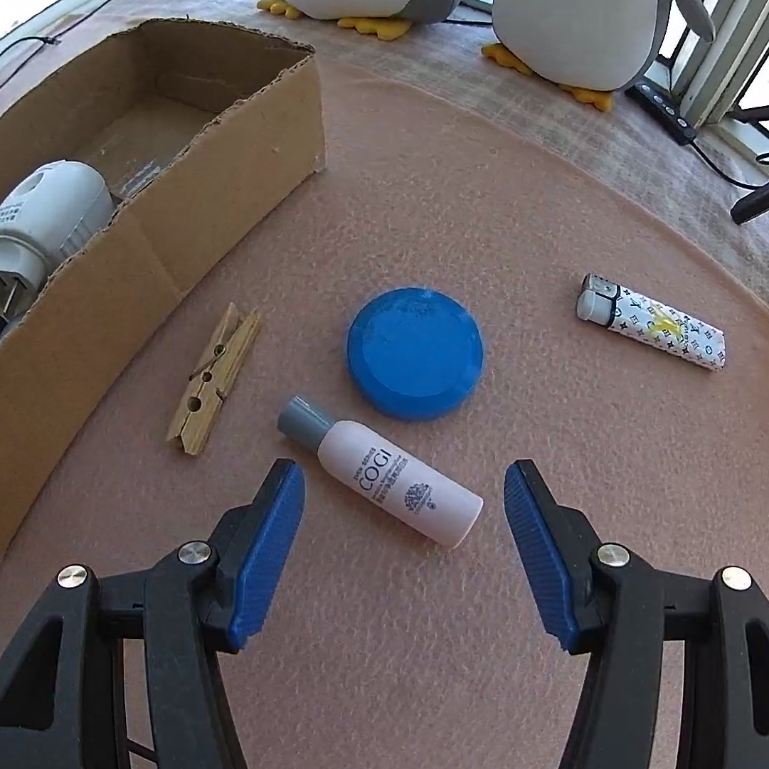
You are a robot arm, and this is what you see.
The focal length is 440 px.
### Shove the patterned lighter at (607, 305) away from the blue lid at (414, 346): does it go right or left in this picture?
right

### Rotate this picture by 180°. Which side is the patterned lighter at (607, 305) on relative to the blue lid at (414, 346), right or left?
left

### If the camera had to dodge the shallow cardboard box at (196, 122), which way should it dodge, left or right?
right

